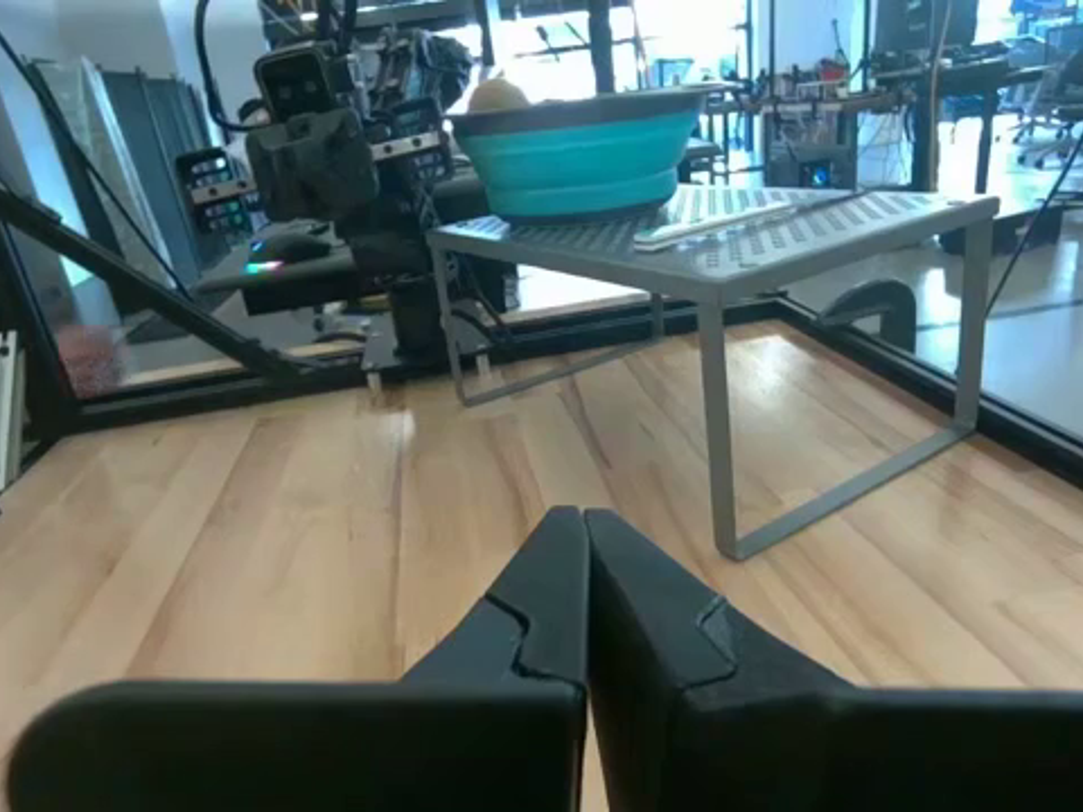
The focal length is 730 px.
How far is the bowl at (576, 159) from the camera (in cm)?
49.7
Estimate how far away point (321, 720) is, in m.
0.035
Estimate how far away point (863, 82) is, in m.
4.439
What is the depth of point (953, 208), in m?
0.411
